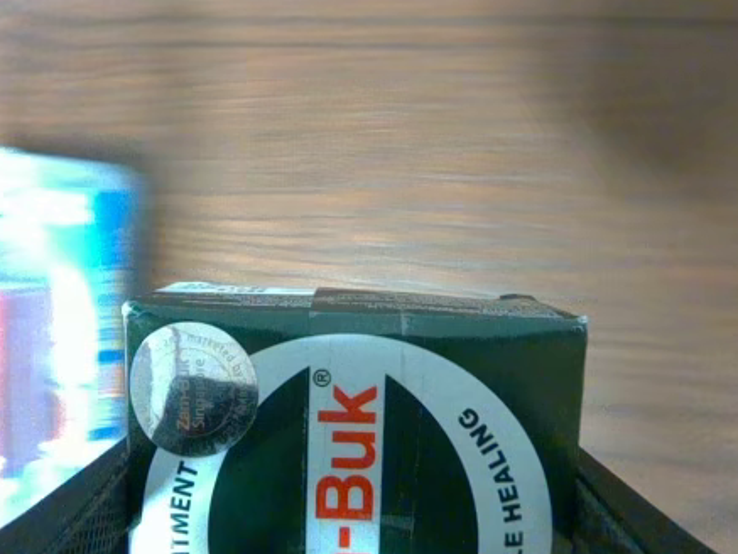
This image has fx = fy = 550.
The 3D distance between the spot at pixel column 505, row 46 and the spot at pixel column 154, row 343 comes to seventeen centimetres.
The 3D distance between the spot at pixel column 416, row 470 and the spot at pixel column 542, row 387 comes to two centimetres.
The 3D distance between the spot at pixel column 384, row 412 and the spot at pixel column 686, row 301 comes to fifteen centimetres.
The distance between the camera and the spot at pixel column 542, row 387 comes out to seven centimetres.
